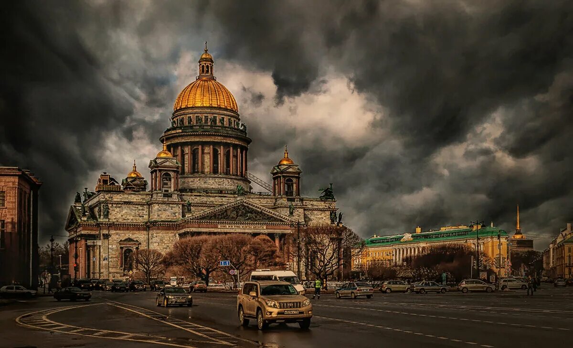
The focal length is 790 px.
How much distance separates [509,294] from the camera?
76.2 m

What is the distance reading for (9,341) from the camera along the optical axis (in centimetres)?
2884

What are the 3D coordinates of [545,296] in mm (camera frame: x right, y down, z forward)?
(23652, 11161, 72125)

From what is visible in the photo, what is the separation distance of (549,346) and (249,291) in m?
14.0

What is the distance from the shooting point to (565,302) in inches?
2203

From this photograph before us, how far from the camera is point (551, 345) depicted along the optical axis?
2519 centimetres

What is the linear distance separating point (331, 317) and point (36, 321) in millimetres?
15119

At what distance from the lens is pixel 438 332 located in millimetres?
30016

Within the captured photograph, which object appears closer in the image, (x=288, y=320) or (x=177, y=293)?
(x=288, y=320)

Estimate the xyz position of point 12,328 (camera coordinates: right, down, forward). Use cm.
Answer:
(-1217, 686, 3503)

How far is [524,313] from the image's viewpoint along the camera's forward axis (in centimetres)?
4116

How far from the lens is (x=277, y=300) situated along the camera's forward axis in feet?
104

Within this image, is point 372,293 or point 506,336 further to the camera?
point 372,293

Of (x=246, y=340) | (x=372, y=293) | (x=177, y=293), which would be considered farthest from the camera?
(x=372, y=293)

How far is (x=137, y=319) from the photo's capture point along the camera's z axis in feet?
133

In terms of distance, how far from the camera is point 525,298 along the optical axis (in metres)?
65.5

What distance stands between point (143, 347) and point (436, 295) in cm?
5518

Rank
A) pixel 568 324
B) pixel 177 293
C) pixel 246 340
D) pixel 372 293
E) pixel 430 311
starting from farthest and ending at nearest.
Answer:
1. pixel 372 293
2. pixel 177 293
3. pixel 430 311
4. pixel 568 324
5. pixel 246 340

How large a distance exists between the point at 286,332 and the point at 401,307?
19842 mm

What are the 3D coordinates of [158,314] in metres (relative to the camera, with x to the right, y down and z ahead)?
(-7.18, 7.89, 44.25)

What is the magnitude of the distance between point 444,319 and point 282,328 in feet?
29.2

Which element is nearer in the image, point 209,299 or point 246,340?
point 246,340

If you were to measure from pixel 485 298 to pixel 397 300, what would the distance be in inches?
348
